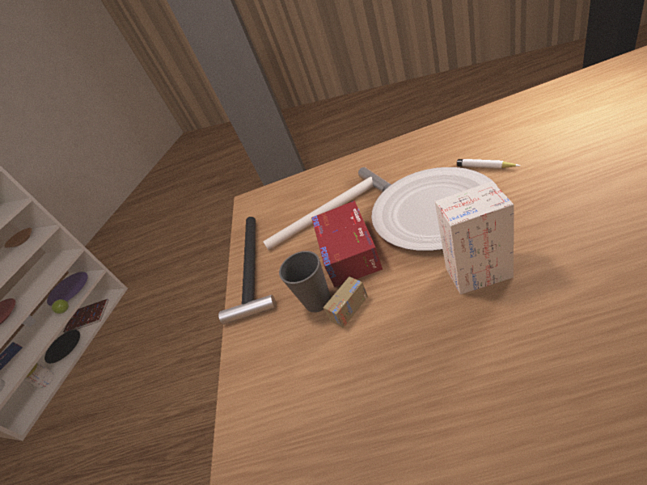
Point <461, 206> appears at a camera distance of 55.5 cm.
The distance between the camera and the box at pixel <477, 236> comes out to 55.5 cm.
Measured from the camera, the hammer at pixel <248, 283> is 78.8 cm away.
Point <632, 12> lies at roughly 145.2 cm from the camera.
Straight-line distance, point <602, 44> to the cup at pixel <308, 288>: 175.6 cm.
